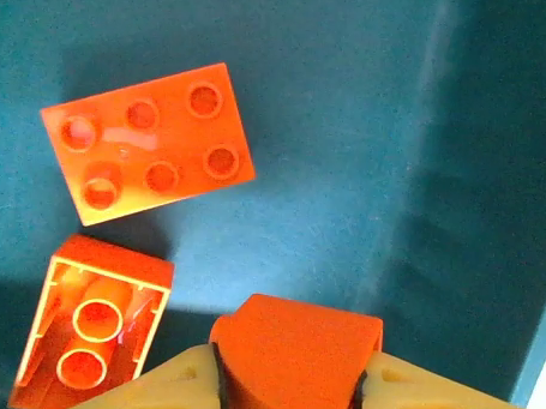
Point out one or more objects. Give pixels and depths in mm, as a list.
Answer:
- orange brick (295, 366): 80 mm

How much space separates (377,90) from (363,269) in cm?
5.9

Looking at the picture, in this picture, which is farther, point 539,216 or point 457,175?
point 457,175

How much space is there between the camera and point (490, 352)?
11.2 cm

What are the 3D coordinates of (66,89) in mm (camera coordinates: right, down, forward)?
(-58, -33, 132)

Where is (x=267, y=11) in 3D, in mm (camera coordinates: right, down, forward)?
(-2, -56, 134)

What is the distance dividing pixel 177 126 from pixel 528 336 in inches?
3.83

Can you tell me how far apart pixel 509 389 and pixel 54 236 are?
0.130 meters

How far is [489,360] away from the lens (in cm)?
11.1

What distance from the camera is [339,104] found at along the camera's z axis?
14.4 centimetres

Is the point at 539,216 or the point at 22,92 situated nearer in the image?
the point at 539,216

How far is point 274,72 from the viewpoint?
0.139 metres

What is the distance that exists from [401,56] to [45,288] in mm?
122

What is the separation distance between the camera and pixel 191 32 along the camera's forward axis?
0.133 m

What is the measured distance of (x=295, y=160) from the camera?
14.6cm

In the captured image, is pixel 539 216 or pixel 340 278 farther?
pixel 340 278

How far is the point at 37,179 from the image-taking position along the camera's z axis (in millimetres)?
138

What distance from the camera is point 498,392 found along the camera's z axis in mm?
107
